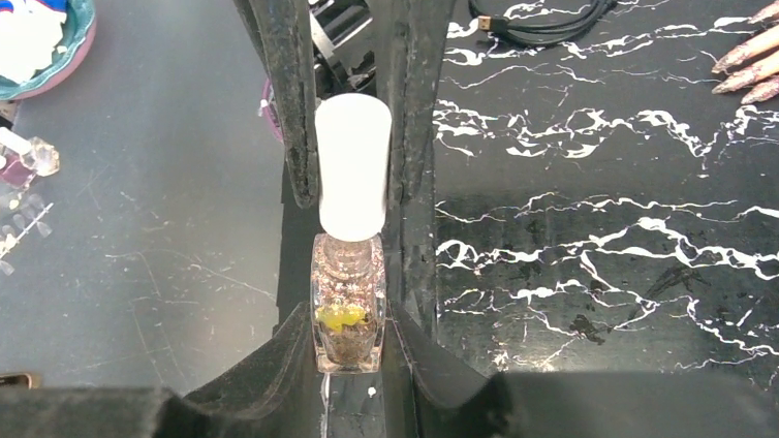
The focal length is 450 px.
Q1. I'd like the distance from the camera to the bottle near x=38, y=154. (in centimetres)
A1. 51.4

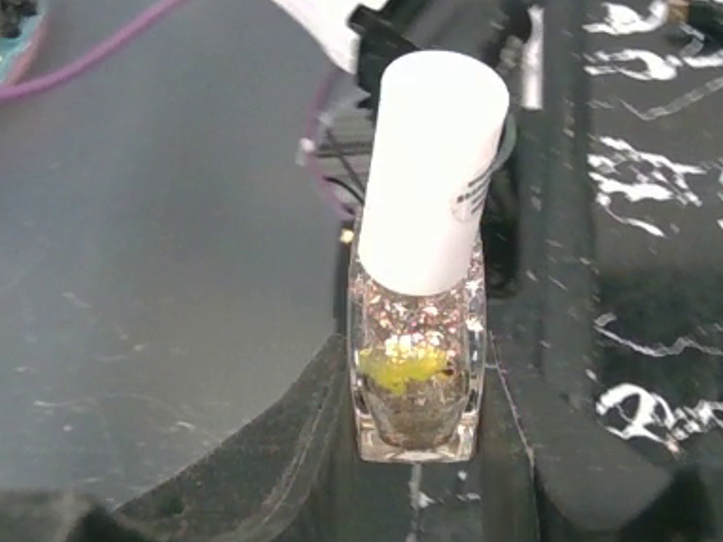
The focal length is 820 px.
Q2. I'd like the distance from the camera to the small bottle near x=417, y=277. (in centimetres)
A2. 11.3

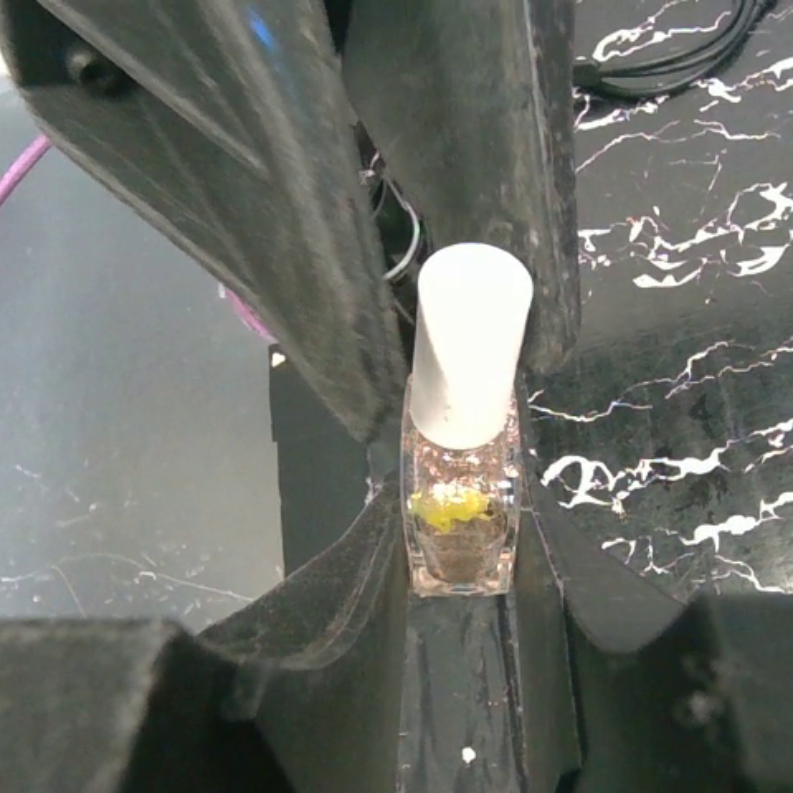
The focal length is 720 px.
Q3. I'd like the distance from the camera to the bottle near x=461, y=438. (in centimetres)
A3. 11.4

